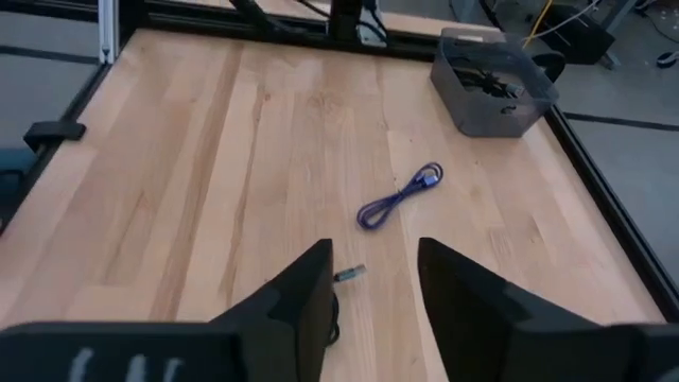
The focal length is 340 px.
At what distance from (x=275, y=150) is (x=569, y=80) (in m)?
2.597

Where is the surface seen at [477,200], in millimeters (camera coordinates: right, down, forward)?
(182, 10, 455)

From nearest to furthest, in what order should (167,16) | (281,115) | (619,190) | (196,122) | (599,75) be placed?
(196,122) → (281,115) → (167,16) → (619,190) → (599,75)

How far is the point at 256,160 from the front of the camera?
438 millimetres

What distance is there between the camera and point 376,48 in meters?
0.624

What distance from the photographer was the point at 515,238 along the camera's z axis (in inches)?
16.76

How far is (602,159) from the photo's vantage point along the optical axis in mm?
1855

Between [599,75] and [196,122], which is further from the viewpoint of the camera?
[599,75]

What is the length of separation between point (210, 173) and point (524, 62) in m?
0.522

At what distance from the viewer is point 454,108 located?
54.1 centimetres

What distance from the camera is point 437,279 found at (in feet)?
0.289

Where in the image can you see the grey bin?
(490, 85)

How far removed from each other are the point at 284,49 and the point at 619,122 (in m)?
2.371

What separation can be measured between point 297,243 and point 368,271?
8.2 cm

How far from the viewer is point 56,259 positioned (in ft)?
1.066

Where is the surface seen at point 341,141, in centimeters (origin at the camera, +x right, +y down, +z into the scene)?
(0.1, -7.1, 48.3)

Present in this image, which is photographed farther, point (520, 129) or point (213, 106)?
point (520, 129)

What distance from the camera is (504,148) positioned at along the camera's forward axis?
0.530 m

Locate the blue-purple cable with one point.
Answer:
(398, 196)
